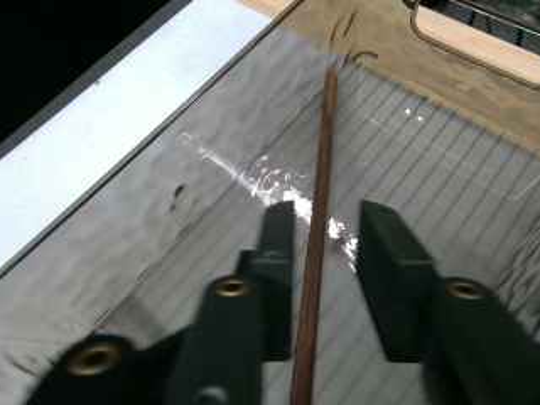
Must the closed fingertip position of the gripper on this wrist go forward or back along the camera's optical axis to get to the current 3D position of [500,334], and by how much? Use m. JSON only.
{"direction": "back", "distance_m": 0.057}

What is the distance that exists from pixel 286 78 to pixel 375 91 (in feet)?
0.22

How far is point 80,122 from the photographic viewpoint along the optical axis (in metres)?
0.28

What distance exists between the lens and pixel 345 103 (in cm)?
23.9

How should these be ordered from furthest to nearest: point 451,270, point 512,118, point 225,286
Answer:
point 512,118
point 451,270
point 225,286

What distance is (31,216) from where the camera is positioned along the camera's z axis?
24.5cm

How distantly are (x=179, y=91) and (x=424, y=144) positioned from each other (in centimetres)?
17.5

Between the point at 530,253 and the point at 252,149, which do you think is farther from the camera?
the point at 252,149

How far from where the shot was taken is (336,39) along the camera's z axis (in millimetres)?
227

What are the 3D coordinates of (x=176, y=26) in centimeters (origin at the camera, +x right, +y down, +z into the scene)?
(-7.6, -14.4, 30.3)

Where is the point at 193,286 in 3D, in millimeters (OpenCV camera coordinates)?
(-42, 46, 204)

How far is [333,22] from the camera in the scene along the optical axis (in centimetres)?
21.3

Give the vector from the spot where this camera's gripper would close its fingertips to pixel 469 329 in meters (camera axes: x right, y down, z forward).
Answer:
(0.016, 0.014, -0.056)

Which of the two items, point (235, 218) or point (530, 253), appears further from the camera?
point (235, 218)

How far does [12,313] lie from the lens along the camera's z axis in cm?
15.2

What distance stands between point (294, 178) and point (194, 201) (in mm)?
60

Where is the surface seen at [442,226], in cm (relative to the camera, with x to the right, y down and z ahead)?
(9.4, 1.3, 19.3)

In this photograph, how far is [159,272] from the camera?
21.1cm

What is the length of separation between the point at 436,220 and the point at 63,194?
23.5 centimetres

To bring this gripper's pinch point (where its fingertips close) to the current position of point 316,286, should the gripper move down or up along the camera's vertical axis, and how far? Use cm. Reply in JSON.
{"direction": "down", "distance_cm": 3.7}

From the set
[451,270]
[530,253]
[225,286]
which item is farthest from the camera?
[451,270]

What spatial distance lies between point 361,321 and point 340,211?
6.1cm

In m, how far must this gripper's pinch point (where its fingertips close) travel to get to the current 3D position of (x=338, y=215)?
0.10

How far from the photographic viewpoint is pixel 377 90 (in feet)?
0.79

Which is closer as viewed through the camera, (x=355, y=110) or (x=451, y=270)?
(x=451, y=270)

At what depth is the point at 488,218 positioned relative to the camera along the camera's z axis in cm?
19.0

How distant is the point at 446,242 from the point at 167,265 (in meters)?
0.15
